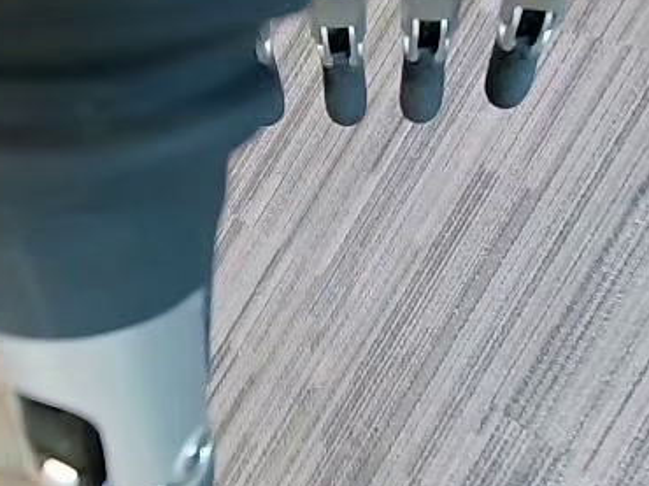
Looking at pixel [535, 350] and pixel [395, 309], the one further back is pixel [395, 309].
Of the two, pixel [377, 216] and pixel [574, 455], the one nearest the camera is pixel [574, 455].
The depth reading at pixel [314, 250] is 33.4 in.
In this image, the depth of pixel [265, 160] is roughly 37.8 in.
